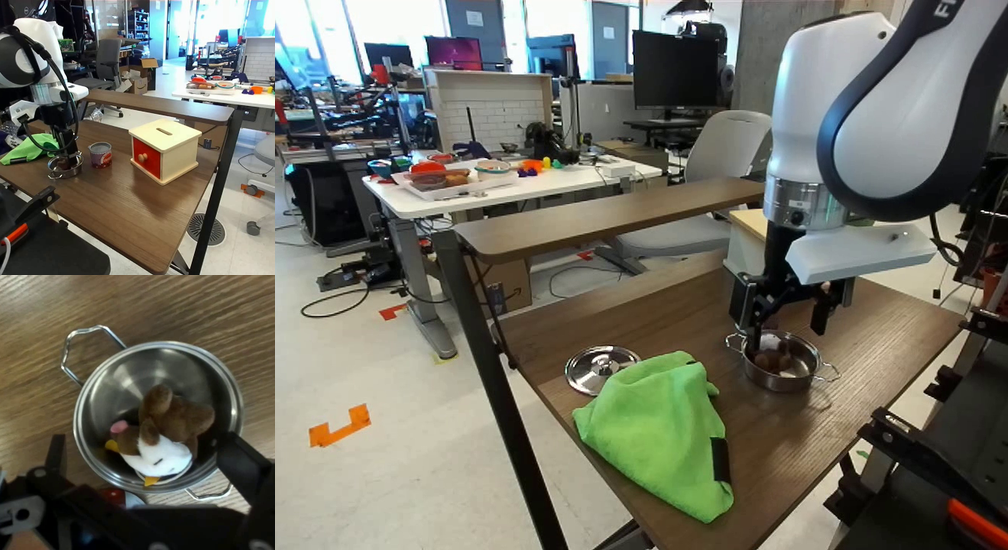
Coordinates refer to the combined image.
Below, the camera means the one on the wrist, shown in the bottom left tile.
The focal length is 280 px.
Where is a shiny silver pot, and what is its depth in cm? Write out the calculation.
Position in the image: (157, 365)
Opposite edges: (133, 491), (160, 341)
Size in the image = sqrt((160 - 133)^2 + (491 - 341)^2) = 152 px
Real size: about 9.3 cm
Distance = focal length * real size / size in the image = 280 * 9.3 / 152 = 17.1 cm
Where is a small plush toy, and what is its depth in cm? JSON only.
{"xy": [174, 418], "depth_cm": 14.9}
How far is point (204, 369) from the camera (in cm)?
15.6
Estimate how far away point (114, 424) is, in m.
0.179
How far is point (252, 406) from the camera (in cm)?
18.9
